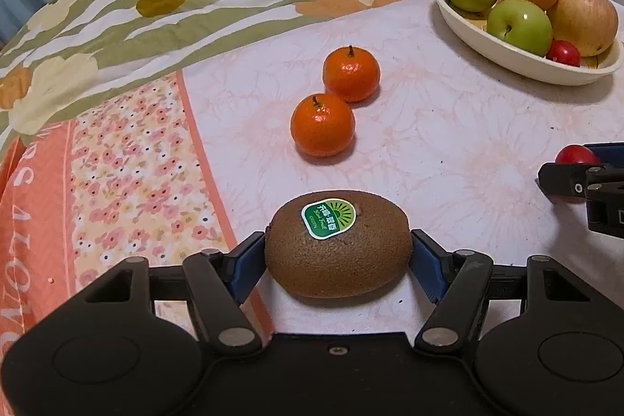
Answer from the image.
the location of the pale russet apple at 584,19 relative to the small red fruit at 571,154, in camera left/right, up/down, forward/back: 7.2cm to the right, 11.7cm up and 5.0cm forward
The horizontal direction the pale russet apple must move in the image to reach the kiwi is left.
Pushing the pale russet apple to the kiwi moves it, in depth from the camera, closer
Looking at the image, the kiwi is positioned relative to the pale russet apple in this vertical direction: down.
